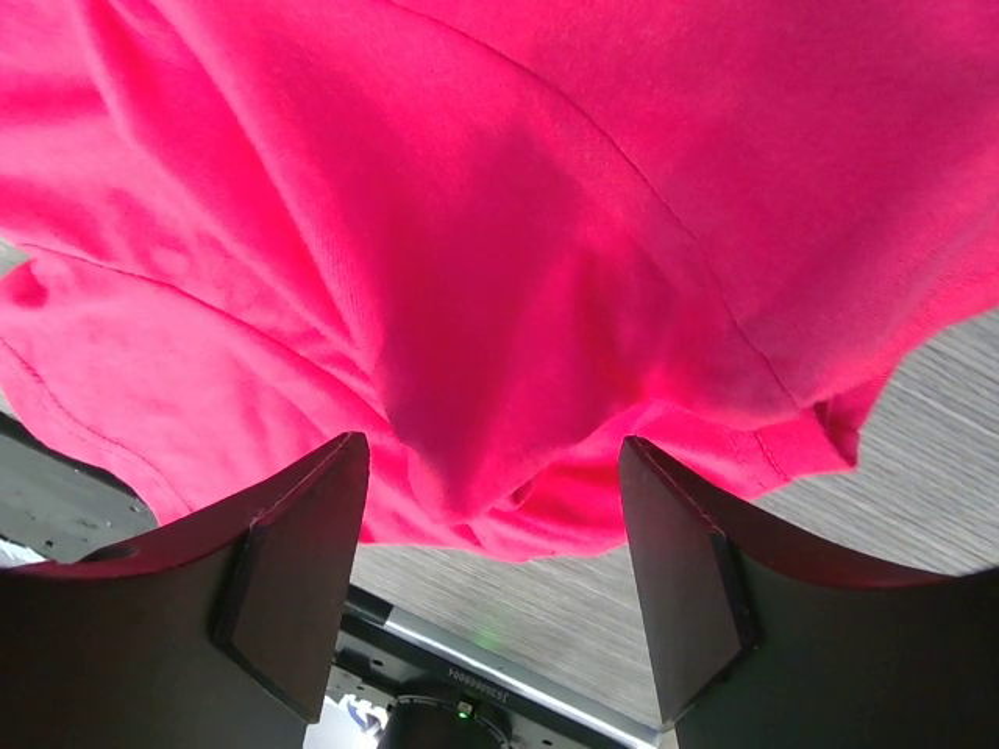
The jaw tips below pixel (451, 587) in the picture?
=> No.
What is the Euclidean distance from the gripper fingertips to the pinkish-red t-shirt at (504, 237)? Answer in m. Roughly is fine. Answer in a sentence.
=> The pinkish-red t-shirt at (504, 237) is located 0.05 meters from the end effector's fingertips.
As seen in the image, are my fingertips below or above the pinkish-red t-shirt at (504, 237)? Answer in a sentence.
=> The fingertips appear below the pinkish-red t-shirt at (504, 237) in the image.
